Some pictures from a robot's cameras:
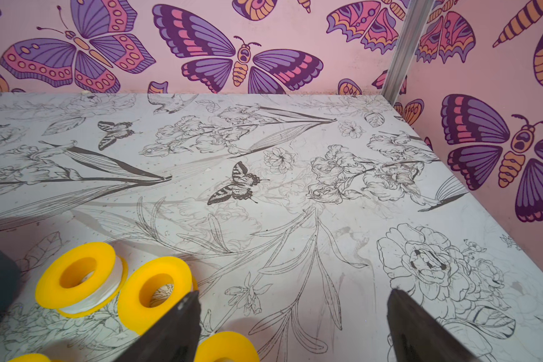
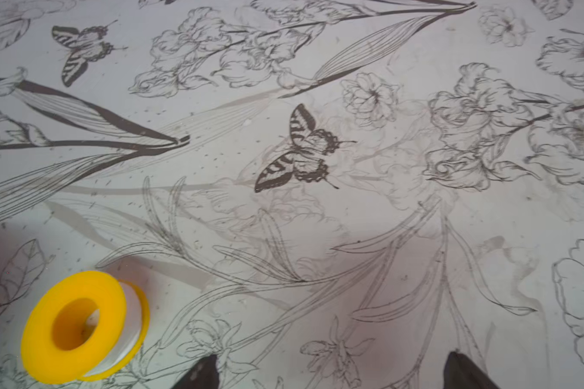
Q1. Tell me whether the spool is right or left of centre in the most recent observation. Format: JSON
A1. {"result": "left"}

